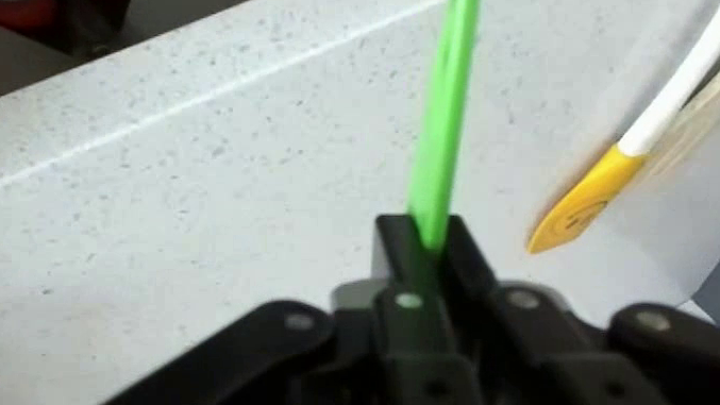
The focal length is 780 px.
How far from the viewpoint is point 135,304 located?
1.100ft

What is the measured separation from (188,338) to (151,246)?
87mm

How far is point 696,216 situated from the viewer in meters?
0.718

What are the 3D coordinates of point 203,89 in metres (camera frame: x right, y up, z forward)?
(-0.055, 0.039, 0.268)

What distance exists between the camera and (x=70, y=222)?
0.898 feet

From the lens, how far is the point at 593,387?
0.101m

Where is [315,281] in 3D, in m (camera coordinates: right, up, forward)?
(-0.024, -0.041, 0.408)

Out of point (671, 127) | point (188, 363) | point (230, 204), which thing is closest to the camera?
point (188, 363)

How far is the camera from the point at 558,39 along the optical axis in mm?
367

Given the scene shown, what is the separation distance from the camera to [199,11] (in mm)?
414

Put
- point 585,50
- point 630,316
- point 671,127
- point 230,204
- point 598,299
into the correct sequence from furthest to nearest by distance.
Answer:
point 598,299 > point 671,127 > point 585,50 > point 230,204 > point 630,316

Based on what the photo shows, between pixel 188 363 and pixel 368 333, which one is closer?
pixel 188 363

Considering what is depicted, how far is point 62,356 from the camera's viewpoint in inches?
13.11

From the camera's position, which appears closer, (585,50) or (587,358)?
(587,358)

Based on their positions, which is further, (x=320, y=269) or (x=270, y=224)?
(x=320, y=269)

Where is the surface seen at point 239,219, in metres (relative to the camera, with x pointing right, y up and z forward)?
(-0.052, -0.007, 0.332)

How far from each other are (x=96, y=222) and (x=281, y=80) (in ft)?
0.285

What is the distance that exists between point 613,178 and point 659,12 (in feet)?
0.411

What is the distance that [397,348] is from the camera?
0.111m

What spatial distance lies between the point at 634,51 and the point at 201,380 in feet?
1.204

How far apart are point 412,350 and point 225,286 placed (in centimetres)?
26.4

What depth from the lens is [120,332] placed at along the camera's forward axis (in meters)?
0.344
